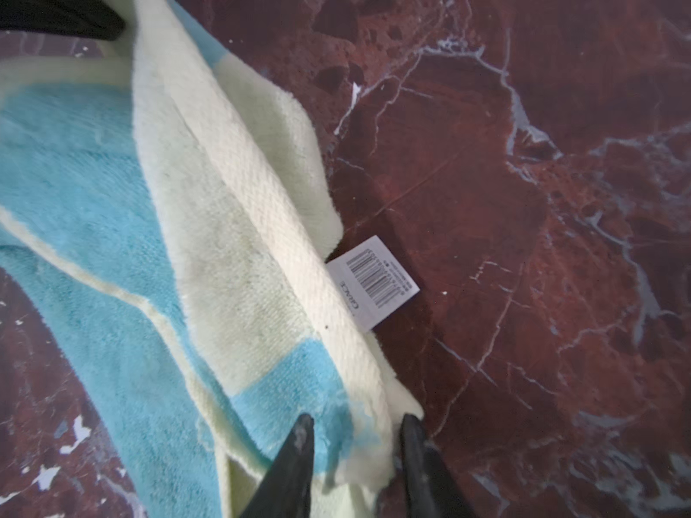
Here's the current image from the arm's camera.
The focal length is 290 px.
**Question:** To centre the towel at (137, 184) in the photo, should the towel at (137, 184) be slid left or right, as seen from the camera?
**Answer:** Right.

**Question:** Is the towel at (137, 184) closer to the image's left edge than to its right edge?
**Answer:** Yes.

